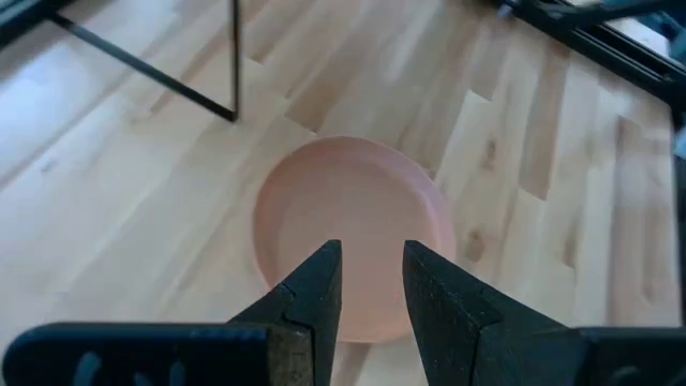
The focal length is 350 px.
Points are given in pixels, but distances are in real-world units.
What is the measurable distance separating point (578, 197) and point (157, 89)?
0.485 meters

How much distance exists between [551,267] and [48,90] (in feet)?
1.691

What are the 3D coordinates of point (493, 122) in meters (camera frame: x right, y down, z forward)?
(0.186, -0.092, 0.434)

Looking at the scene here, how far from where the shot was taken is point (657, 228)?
1.425 ft

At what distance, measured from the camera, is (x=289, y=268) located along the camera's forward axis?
0.296 meters

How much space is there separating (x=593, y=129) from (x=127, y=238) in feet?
1.887

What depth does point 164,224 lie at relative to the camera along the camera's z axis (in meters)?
0.285

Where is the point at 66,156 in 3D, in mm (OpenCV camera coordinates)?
(-232, -34, 286)

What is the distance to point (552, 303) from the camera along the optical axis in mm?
350

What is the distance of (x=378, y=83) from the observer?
0.410 metres

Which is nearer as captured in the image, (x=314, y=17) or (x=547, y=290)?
(x=547, y=290)

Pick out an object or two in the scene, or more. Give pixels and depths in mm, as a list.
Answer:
- terracotta plate (354, 232): 326 mm

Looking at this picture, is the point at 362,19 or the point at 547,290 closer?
the point at 547,290

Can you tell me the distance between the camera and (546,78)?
0.499m

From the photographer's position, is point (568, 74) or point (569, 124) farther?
point (568, 74)

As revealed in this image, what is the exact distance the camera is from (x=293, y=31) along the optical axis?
407 millimetres

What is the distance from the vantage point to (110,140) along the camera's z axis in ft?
0.985

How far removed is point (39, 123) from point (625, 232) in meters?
0.621
